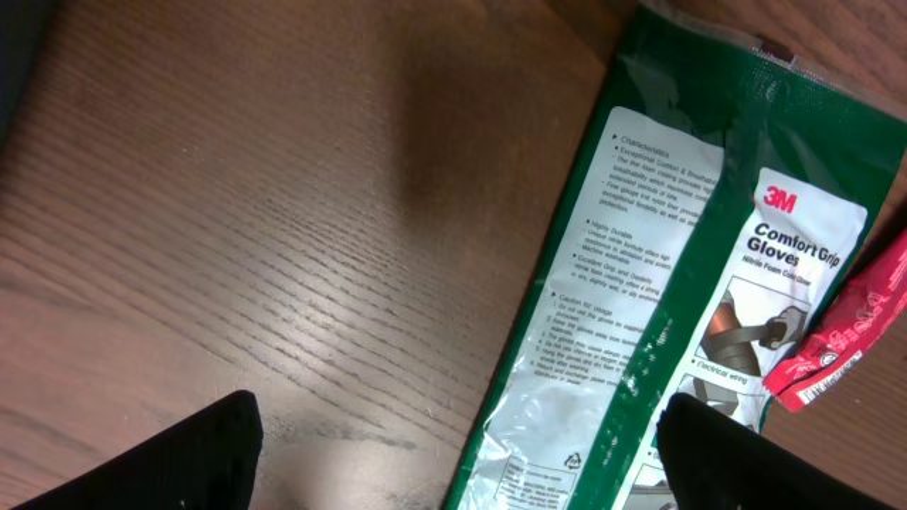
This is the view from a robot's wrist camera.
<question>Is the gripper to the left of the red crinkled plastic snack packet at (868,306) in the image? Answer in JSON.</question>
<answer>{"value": true}</answer>
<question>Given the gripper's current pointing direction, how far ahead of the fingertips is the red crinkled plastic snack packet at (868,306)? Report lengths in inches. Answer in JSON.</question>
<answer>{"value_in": 3.9}</answer>
